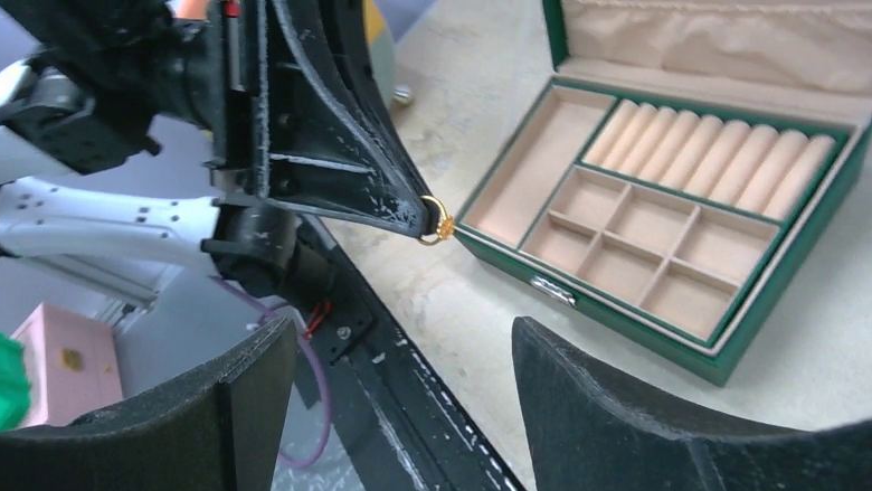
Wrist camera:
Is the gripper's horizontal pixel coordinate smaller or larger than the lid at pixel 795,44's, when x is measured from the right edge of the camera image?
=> Larger.
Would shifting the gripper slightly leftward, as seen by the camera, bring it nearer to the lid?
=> No.
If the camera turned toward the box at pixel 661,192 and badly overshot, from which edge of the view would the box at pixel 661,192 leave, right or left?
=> Left.
